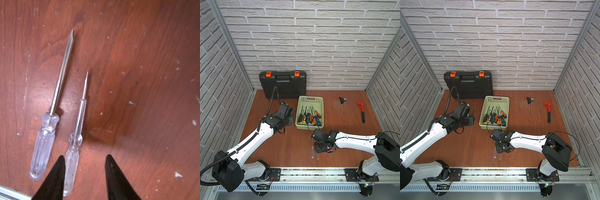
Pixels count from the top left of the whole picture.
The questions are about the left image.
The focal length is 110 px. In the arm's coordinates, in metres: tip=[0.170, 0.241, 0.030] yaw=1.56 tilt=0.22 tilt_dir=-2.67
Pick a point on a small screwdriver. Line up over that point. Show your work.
Small screwdriver: pixel (72, 160)
Going straight down, the gripper lands at: (90, 146)
Gap right in the picture: about -0.018 m
Gap up in the picture: about -0.017 m
Picture right, in the arm's axes = (cos(yaw), sin(yaw)) = (cos(1.56), sin(1.56)) = (0.011, 1.000)
Picture up, in the arm's axes = (-sin(yaw), cos(yaw)) = (-1.000, 0.011)
Move = gap right * picture right + gap up * picture up = -0.018 * (0.011, 1.000) + (-0.017) * (-1.000, 0.011) = (0.017, -0.018) m
Target = tip + move = (0.170, 0.241) + (0.017, -0.018) = (0.187, 0.223) m
Distance to move = sqrt(0.017^2 + (-0.018)^2) = 0.025 m
Lined up before moving (within 0.02 m)? 0.025 >= 0.02, so no
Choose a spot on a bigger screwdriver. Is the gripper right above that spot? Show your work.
Bigger screwdriver: pixel (44, 145)
Going straight down, the gripper lands at: (90, 146)
Gap right in the picture: about -0.047 m
Gap up in the picture: about -0.001 m
Picture right, in the arm's axes = (cos(yaw), sin(yaw)) = (cos(1.56), sin(1.56)) = (0.011, 1.000)
Picture up, in the arm's axes = (-sin(yaw), cos(yaw)) = (-1.000, 0.011)
Move = gap right * picture right + gap up * picture up = -0.047 * (0.011, 1.000) + (-0.001) * (-1.000, 0.011) = (0.000, -0.047) m
Target = tip + move = (0.170, 0.241) + (0.000, -0.047) = (0.170, 0.194) m
Distance to move = sqrt(0.000^2 + (-0.047)^2) = 0.047 m
Lined up (within 0.02 m)? 0.047 >= 0.02, so no
